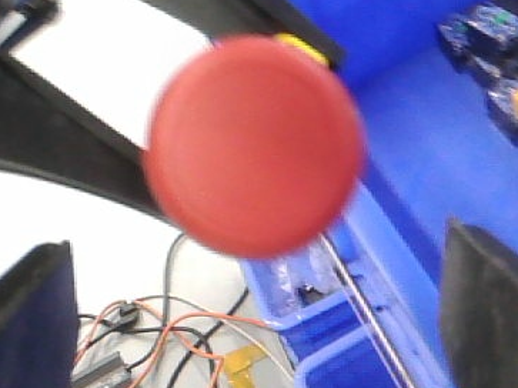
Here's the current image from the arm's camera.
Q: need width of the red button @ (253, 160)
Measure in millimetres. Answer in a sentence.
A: The red button @ (253, 160) is roughly 36 millimetres across.
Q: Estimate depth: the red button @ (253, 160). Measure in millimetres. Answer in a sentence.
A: The red button @ (253, 160) sits 120 millimetres from the camera.
